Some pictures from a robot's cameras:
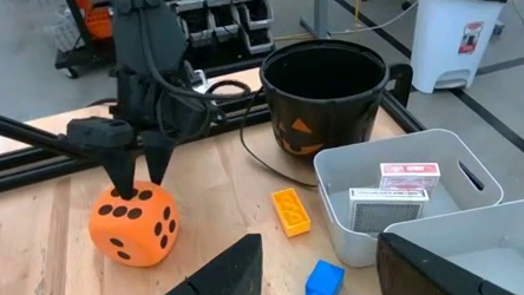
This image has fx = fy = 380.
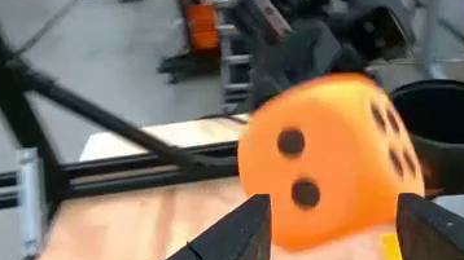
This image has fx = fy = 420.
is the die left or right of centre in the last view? right
